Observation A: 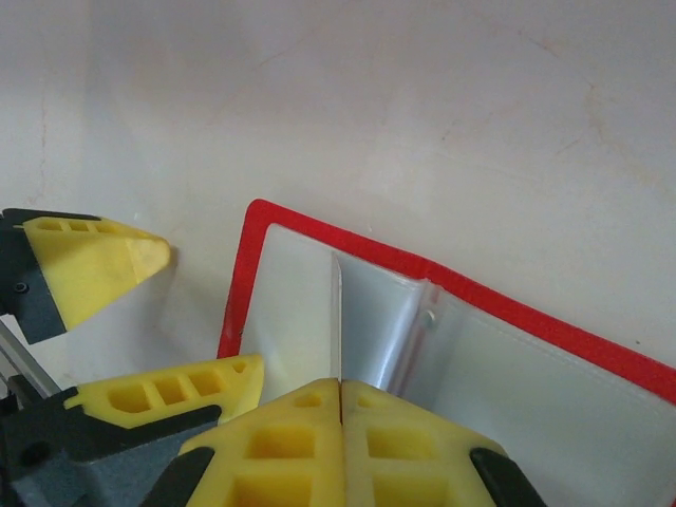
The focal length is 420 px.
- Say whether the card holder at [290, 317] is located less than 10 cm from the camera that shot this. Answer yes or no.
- no
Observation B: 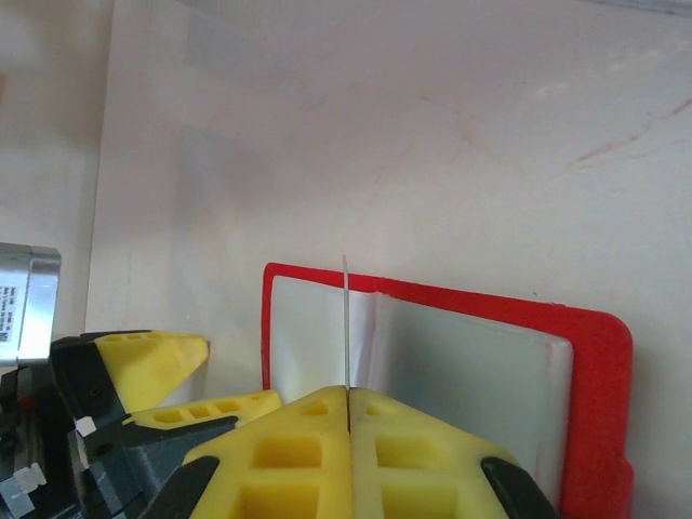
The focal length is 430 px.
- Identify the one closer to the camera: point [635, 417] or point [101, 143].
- point [635, 417]
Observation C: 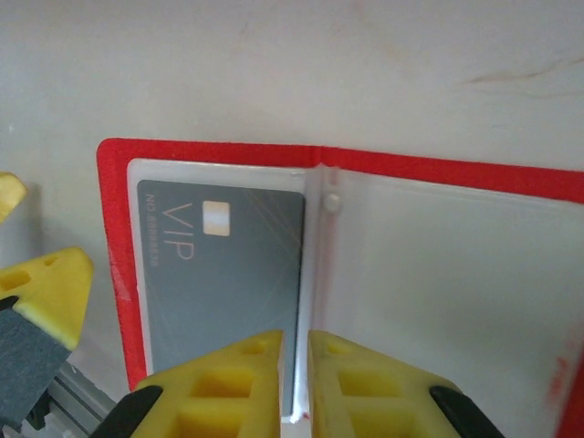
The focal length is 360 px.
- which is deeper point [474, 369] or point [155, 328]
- point [155, 328]
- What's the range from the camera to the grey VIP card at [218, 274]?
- 12 cm
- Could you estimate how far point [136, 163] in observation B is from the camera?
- 45 cm
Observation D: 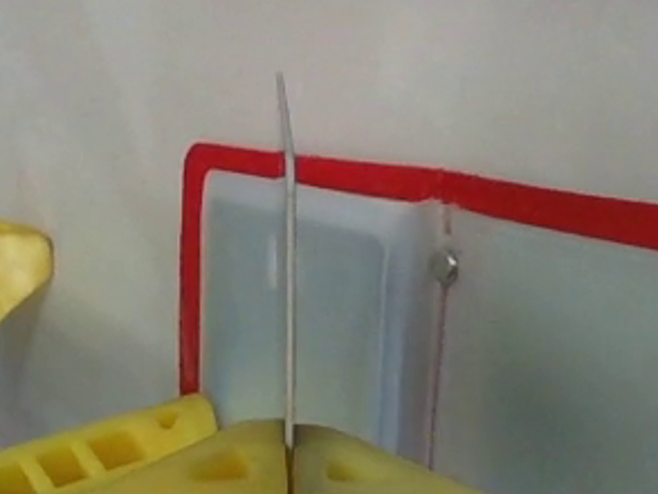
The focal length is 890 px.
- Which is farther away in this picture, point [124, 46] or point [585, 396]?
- point [124, 46]
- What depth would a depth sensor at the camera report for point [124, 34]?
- 23 cm
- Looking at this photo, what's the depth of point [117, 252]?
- 24 cm
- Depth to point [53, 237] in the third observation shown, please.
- 23 cm
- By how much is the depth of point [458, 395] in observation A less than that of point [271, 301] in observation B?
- 8 cm
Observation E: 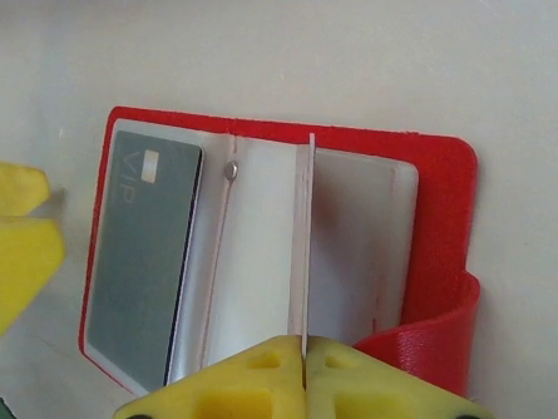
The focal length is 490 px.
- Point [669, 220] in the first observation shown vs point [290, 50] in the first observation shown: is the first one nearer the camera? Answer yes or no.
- yes
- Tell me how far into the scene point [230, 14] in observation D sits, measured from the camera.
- 20 cm
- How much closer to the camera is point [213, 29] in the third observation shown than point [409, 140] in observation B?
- 3 cm
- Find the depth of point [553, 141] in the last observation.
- 10 cm
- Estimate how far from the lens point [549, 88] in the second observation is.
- 12 cm
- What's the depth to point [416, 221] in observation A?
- 14 cm
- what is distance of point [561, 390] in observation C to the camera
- 9 cm
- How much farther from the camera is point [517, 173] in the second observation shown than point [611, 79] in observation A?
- 2 cm
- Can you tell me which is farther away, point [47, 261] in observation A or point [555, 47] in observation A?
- point [47, 261] in observation A
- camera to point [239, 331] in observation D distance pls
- 20 cm
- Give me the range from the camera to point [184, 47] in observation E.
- 19 cm
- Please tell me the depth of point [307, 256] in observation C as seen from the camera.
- 11 cm
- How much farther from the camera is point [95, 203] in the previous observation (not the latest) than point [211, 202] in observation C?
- 14 cm
